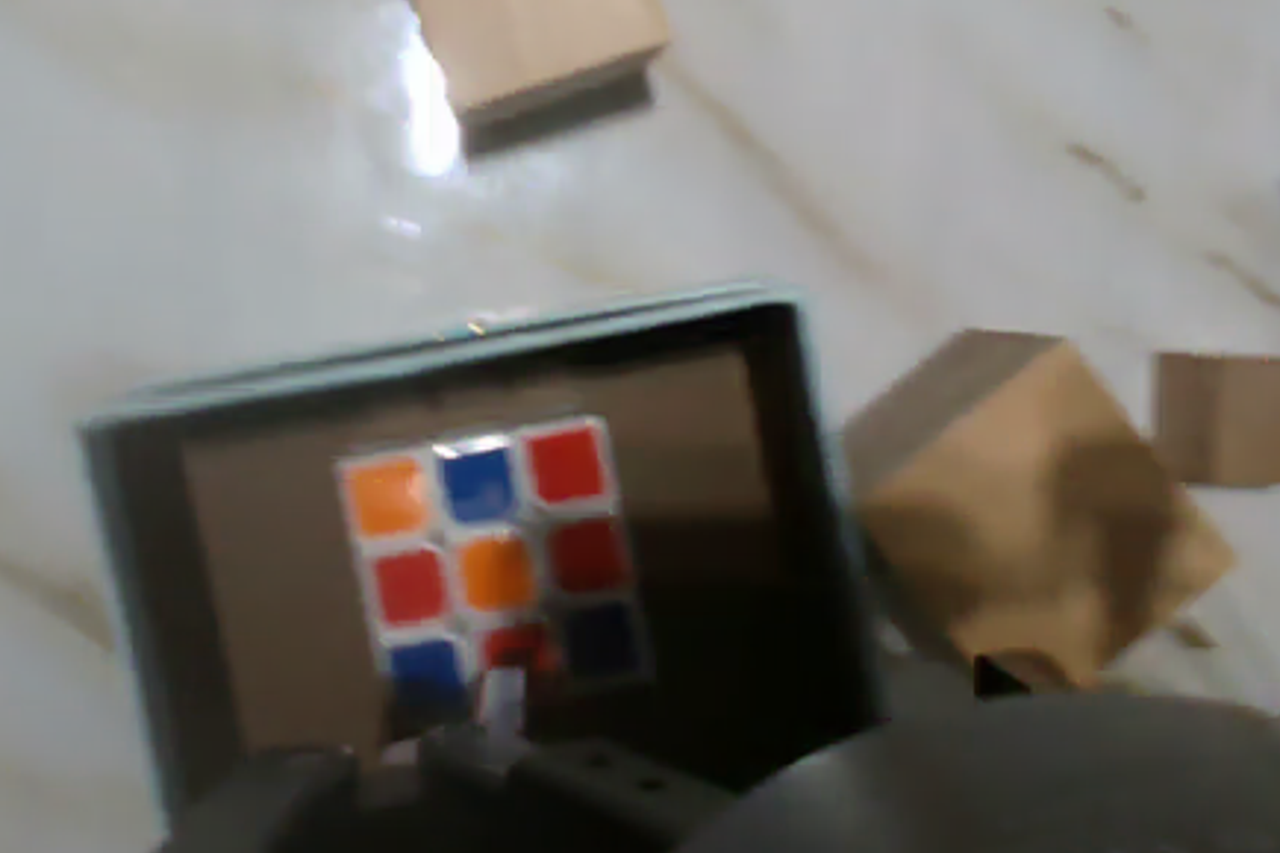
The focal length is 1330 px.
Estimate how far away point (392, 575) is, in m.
0.27
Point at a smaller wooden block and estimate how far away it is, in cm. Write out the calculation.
Location: (1246, 416)
Endpoints: (1242, 485), (1248, 356)
Size in the image = sqrt((1248 - 1242)**2 + (485 - 356)**2) = 129 px
True size ~ 3.1 cm
Depth = focal length * true size / size in the image = 1330 * 3.1 / 129 = 32.0 cm
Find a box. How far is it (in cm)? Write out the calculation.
Location: (1037, 507)
Endpoints: (904, 378), (1118, 655)
Size in the image = sqrt((1118 - 904)**2 + (655 - 378)**2) = 350 px
True size ~ 8.0 cm
Depth = focal length * true size / size in the image = 1330 * 8.0 / 350 = 30.4 cm
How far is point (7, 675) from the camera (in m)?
0.33
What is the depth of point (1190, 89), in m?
0.33
